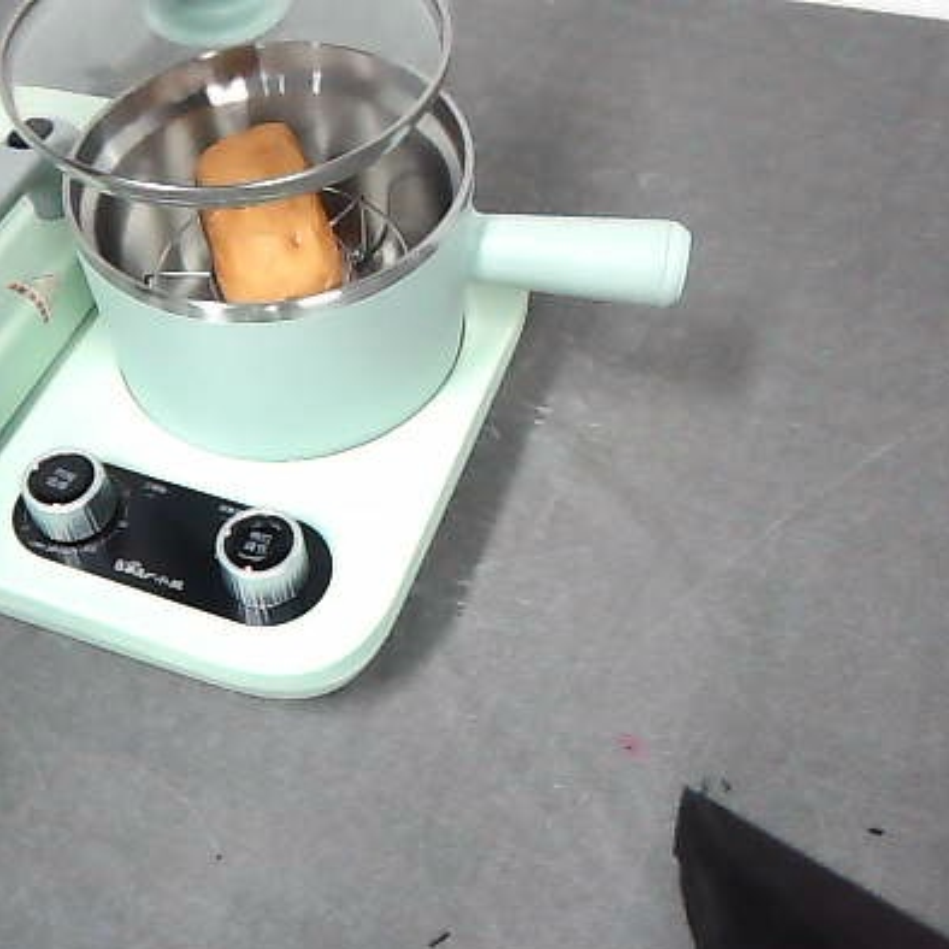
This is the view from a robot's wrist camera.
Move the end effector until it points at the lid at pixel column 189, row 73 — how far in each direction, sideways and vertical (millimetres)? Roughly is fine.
left 54 and up 102
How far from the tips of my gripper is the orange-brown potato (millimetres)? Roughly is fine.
317
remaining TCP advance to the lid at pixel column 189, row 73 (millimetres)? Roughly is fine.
381
